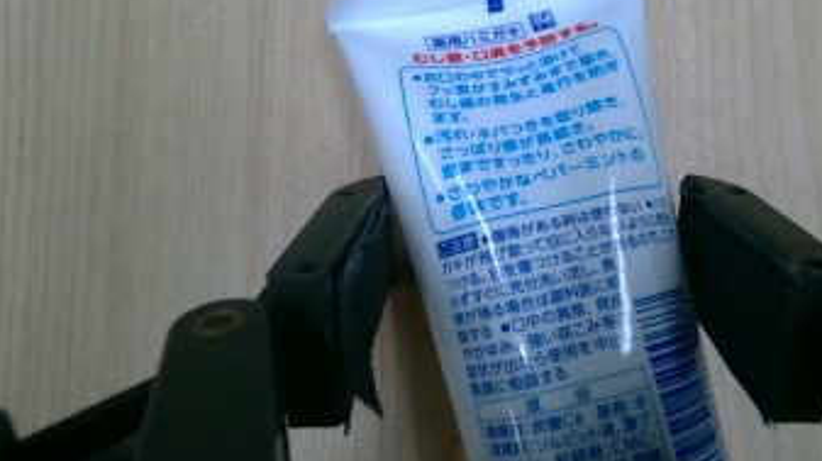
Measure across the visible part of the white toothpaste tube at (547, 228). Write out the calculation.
Actual span ≈ 4.0 cm
Edge pixels: (411, 253), (672, 206)
Span in the image = √((672 − 411)² + (253 − 206)²) = 265 px
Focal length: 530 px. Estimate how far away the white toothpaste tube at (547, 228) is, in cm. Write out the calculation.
Depth = focal length × actual span ÷ span in the image = 530 × 4.0 ÷ 265 = 8.0 cm
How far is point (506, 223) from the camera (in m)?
0.09
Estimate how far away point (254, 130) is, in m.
0.11
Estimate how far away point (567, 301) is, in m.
0.09
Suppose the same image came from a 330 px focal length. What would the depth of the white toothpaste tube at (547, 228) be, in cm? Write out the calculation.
Depth = focal length × actual span ÷ span in the image = 330 × 4.0 ÷ 265 = 5.0 cm
